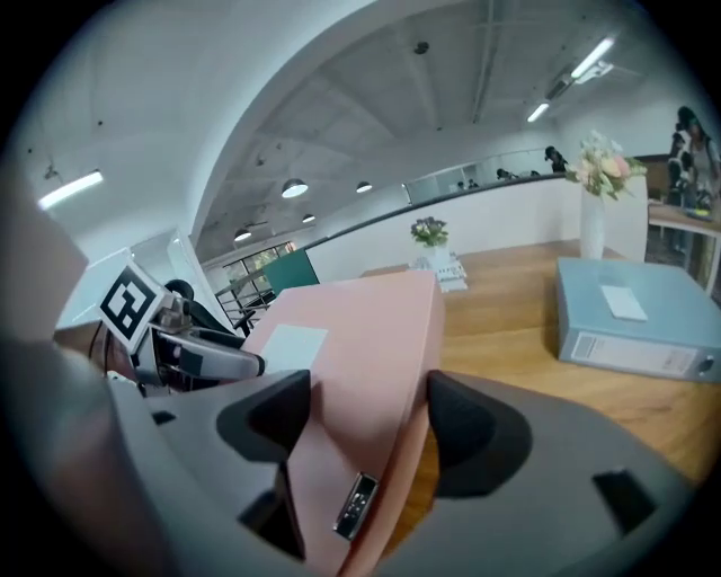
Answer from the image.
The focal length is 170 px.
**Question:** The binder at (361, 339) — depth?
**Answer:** 0.10 m

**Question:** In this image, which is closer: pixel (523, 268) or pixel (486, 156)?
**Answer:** pixel (523, 268)

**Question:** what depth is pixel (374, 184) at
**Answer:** 5.26 m

